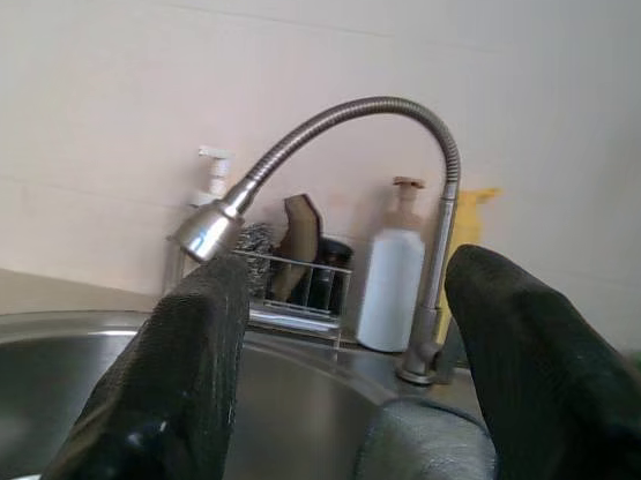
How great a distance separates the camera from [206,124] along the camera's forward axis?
570 millimetres

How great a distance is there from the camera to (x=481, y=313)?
0.282 feet

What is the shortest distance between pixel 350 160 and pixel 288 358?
0.241m

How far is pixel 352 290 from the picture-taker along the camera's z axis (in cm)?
52.6

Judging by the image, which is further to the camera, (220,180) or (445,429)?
(220,180)

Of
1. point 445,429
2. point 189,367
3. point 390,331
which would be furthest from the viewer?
point 390,331

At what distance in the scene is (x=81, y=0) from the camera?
575mm

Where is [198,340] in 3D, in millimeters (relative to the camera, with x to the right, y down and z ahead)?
(-17, 14, 64)

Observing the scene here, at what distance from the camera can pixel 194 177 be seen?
1.885 ft

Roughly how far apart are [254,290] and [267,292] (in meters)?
0.015

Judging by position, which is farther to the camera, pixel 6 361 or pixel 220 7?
pixel 220 7

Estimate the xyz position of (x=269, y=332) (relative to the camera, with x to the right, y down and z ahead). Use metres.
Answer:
(-0.056, 0.102, 0.515)

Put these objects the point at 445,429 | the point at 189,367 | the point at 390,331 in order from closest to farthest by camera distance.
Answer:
the point at 189,367 → the point at 445,429 → the point at 390,331

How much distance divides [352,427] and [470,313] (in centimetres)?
35.4

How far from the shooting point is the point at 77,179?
0.587 m

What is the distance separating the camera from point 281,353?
1.570ft

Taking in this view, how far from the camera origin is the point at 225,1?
1.843 ft

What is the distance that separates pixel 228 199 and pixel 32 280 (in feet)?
1.288

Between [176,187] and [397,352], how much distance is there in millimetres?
329

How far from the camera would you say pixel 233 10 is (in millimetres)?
562

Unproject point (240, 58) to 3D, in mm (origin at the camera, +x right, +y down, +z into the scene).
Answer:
(-97, -221, 564)

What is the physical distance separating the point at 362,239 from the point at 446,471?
303 mm

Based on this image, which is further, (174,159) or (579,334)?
(174,159)
